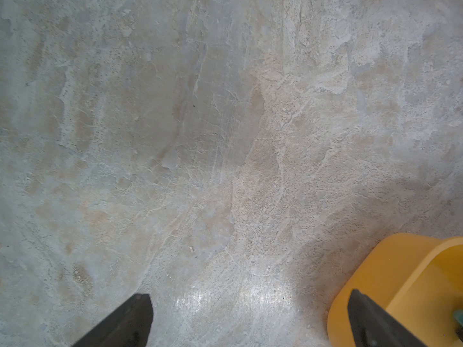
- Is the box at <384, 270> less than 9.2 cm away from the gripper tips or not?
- No.
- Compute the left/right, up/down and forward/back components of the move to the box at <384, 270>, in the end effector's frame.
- 11.4 cm to the right / 6.3 cm down / 7.0 cm forward.
